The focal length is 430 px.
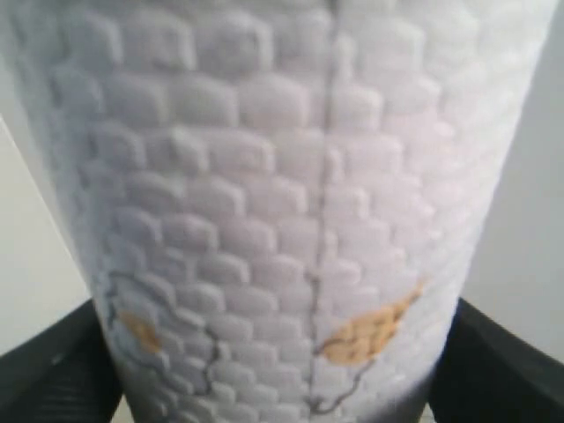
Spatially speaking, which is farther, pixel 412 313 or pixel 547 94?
pixel 547 94

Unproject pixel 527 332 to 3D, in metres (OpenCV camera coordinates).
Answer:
(0.309, 0.175, 0.548)

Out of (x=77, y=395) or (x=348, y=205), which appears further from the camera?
(x=77, y=395)

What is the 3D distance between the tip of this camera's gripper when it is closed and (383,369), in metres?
0.053

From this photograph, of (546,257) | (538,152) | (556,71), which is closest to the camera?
(556,71)

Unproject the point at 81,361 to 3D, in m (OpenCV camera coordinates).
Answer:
(-0.034, 0.029, 0.076)

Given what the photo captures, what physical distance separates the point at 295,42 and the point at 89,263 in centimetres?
4.6

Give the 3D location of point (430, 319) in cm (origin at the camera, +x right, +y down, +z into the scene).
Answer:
(2.4, 2.0, 7.0)

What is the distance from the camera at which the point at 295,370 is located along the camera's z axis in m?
0.064

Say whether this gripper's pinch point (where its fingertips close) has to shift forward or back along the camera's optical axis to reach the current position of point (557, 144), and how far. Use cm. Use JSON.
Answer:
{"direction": "forward", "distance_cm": 32.9}

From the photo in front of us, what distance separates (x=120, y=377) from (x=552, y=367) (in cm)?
7.5

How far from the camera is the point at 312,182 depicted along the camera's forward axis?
44 millimetres

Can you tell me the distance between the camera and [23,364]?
0.069m

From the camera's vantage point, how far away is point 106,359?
3.32 inches

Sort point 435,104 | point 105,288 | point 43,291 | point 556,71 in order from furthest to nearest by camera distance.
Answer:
point 43,291 → point 556,71 → point 105,288 → point 435,104

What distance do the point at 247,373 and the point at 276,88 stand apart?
1.75 inches

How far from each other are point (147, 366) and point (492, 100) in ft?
0.204

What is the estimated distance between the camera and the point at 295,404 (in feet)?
0.229

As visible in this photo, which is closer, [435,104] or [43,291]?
[435,104]

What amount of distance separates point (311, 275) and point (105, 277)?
0.099 feet

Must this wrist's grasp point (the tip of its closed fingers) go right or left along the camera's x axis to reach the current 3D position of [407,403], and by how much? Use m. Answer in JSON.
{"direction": "right", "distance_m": 0.024}

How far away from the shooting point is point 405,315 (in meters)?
0.063

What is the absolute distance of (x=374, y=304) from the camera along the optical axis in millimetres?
58

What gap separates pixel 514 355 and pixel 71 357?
2.87 inches

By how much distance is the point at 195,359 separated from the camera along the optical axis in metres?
0.064

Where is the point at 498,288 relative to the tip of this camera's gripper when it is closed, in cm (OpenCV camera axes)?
(27.1, 8.7, 42.3)

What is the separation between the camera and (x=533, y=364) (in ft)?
0.229
